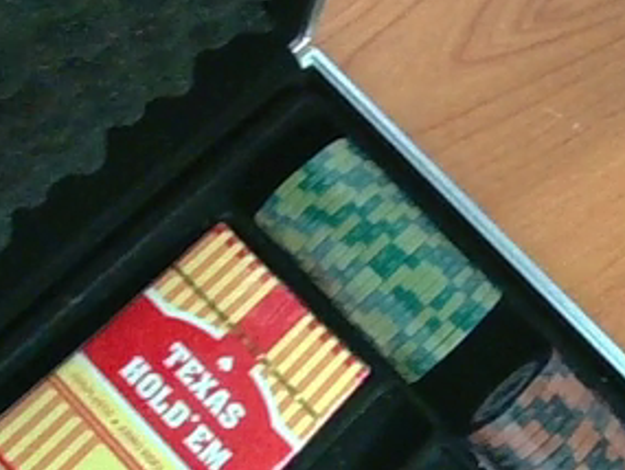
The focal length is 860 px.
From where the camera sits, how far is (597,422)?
0.810 feet

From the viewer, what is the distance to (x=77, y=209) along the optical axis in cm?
25.2

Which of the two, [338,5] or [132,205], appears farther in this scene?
[338,5]

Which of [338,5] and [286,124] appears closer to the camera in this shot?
[286,124]

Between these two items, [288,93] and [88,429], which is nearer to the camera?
[88,429]

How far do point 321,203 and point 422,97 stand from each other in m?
0.075

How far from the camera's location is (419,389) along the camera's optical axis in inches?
10.60

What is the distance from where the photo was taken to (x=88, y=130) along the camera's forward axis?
0.229 meters

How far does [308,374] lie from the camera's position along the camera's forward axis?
0.856 ft

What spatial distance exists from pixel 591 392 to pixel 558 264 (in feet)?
0.184

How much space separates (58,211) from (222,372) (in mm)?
66

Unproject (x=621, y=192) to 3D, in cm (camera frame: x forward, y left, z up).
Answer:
(30.1, -11.1, 1.5)

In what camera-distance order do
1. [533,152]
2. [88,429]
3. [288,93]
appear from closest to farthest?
1. [88,429]
2. [288,93]
3. [533,152]

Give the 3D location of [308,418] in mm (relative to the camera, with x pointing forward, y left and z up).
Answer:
(256, 1, -52)

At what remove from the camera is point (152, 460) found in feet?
0.811

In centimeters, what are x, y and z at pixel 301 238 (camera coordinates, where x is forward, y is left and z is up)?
(25.7, 0.3, -0.1)

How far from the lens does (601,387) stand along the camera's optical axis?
258mm

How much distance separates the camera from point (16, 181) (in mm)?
219

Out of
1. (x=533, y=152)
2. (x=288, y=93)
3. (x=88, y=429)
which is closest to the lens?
(x=88, y=429)

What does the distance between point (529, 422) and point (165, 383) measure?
103 millimetres

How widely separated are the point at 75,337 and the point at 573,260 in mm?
165

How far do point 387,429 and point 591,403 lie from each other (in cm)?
6.4

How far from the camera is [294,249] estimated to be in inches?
10.24
